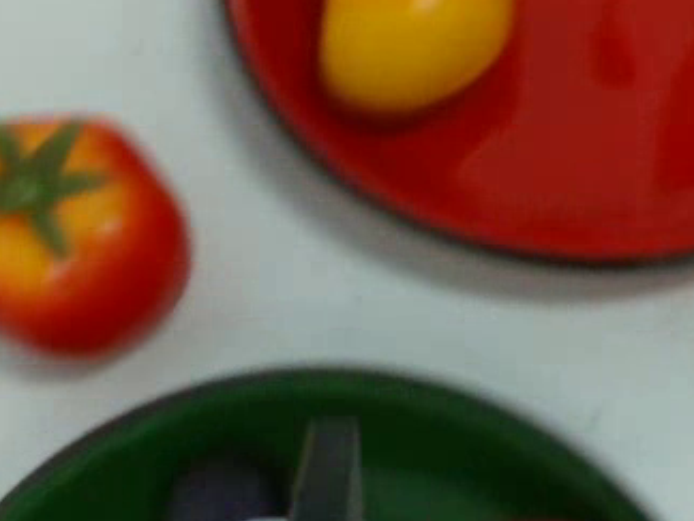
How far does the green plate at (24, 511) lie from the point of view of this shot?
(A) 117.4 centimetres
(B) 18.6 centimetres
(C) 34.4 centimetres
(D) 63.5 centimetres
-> C
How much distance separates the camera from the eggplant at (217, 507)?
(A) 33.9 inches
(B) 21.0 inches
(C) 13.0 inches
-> C
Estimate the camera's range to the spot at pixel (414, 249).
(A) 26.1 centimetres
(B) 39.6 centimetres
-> B
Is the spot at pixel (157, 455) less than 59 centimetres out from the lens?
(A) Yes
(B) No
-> A
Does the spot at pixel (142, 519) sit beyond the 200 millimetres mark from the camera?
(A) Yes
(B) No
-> A
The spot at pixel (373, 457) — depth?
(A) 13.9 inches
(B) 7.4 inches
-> A
